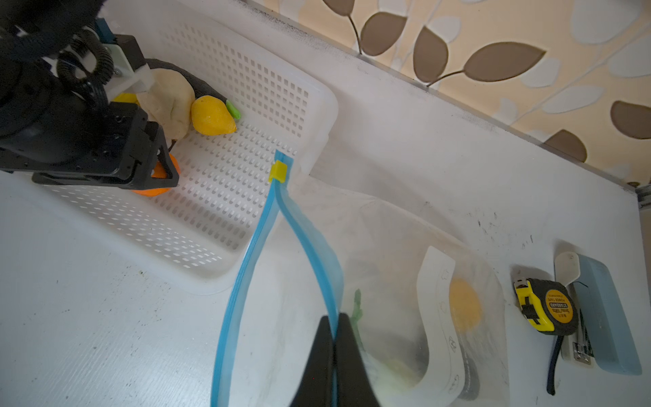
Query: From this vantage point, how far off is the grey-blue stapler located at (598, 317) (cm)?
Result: 30.9 centimeters
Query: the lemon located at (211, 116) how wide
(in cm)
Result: 5.2 centimeters
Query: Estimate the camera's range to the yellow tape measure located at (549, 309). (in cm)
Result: 31.9 centimeters
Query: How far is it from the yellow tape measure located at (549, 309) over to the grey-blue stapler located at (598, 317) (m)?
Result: 0.060 meters
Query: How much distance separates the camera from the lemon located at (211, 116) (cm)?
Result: 32.4 centimeters
